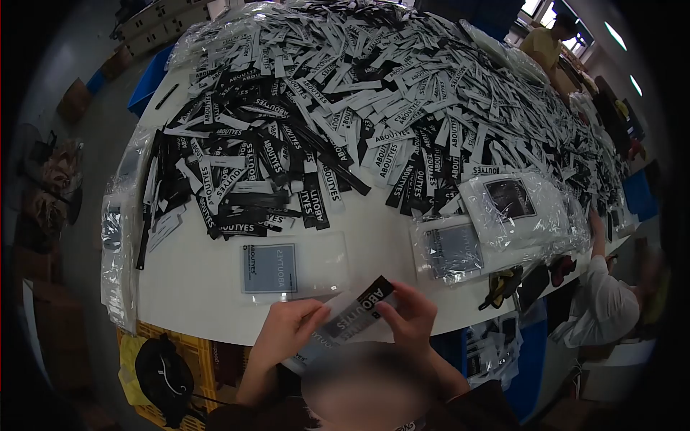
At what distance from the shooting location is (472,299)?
36.6 centimetres

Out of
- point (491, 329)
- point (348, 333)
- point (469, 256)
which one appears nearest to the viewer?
point (348, 333)

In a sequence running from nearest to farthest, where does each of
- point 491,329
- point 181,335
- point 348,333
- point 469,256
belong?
1. point 348,333
2. point 469,256
3. point 181,335
4. point 491,329

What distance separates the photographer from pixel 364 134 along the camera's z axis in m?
0.46

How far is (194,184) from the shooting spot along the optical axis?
376 millimetres

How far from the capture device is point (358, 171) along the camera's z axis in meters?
0.44

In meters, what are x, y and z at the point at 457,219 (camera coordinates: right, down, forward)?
(0.212, 0.009, 0.361)

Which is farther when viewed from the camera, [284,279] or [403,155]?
[403,155]

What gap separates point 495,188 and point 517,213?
6.4cm

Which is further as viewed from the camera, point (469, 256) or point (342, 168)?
point (342, 168)

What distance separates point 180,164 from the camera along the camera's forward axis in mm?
397

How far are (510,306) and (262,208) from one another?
1.915ft

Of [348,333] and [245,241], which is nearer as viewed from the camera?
[348,333]

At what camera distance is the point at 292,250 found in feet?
1.24

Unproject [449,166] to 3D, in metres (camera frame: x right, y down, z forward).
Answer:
(0.229, -0.102, 0.421)

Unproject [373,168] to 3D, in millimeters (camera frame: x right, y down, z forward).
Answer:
(65, -94, 441)

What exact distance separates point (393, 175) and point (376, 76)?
0.864 ft

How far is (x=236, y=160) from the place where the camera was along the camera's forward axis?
391 mm

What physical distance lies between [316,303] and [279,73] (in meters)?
0.49

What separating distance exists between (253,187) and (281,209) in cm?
7.2

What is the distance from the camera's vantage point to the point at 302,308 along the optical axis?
0.26 metres

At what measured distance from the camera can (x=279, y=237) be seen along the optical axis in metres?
0.39

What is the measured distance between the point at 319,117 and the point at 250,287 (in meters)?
0.38
